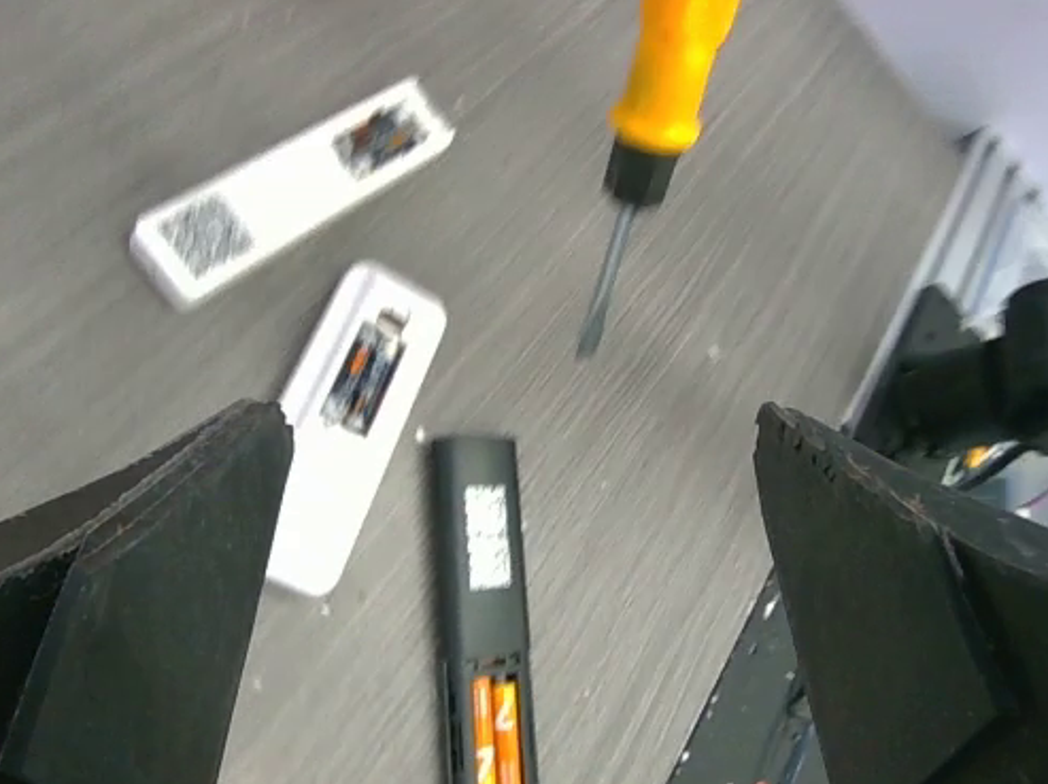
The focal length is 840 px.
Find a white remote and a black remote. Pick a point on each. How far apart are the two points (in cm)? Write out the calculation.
White remote: pixel (351, 425), depth ≈ 32.5 cm
Black remote: pixel (479, 621), depth ≈ 33.5 cm
Difference across the image ≈ 9.4 cm
Depth difference = 33.5 − 32.5 = 1.0 cm
Total distance = √(difference across the image² + depth difference²) = √(9.4² + 1.0²) = 9.5 cm
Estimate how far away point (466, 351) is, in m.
0.386
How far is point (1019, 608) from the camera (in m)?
0.070
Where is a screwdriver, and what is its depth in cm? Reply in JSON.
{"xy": [677, 7], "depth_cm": 15.3}
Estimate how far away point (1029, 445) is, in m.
0.460
